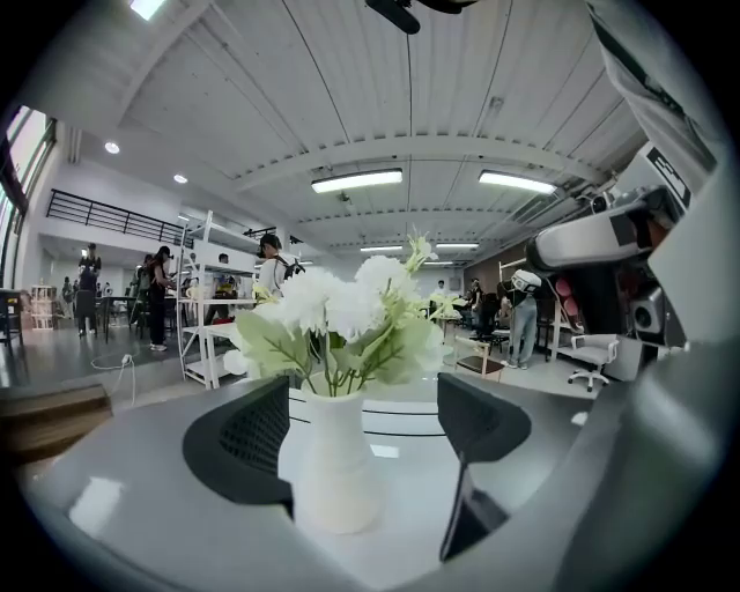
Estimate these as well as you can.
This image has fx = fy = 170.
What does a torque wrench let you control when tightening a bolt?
How much torque is applied
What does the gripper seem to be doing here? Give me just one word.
Grasping
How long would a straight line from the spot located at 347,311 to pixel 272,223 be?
Roughly 4.08 m in a straight line.
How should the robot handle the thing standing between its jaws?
Grip it gently around the body and keep it upright so it doesn't tip over or crack.
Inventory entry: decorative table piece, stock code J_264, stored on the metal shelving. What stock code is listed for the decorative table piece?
The stock code listed is J_264.
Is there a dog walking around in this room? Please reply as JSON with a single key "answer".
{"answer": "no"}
